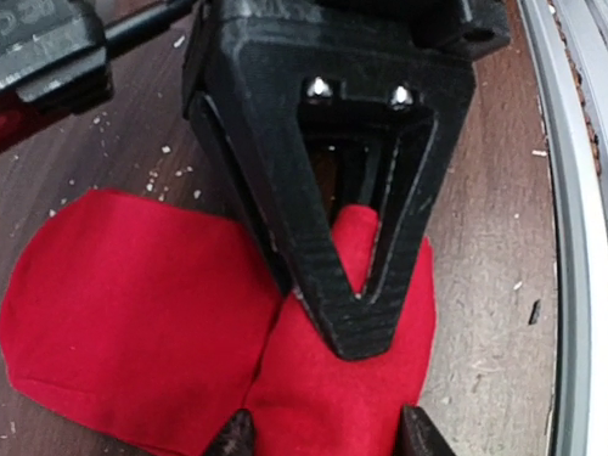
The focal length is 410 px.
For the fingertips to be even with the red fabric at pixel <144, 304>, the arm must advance 4 cm.
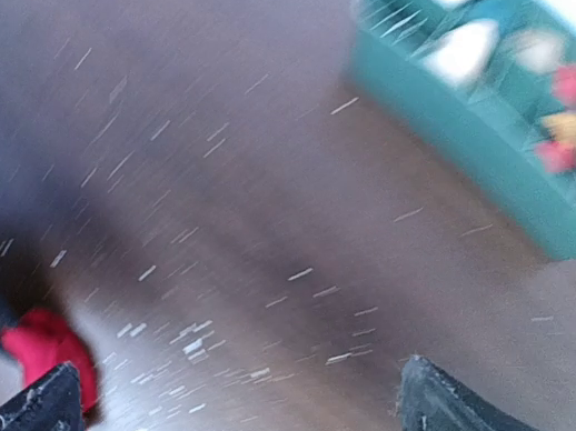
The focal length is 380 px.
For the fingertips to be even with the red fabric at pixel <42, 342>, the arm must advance 10 cm.
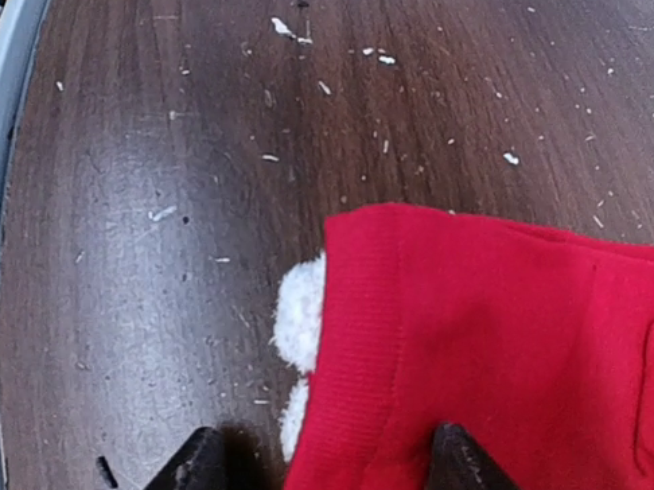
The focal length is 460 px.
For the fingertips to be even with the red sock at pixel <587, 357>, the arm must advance 1 cm.
